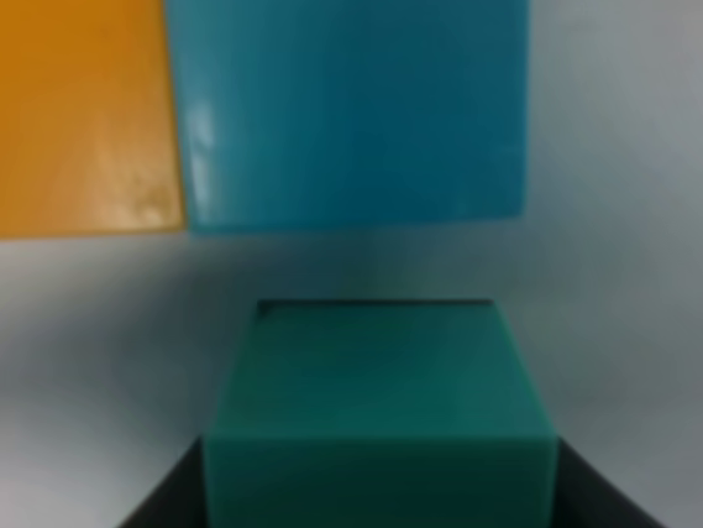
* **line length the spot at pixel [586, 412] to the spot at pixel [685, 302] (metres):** 0.03
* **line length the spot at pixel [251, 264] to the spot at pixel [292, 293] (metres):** 0.01
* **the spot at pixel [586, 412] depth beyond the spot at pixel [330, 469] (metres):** 0.05
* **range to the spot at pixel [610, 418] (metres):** 0.15
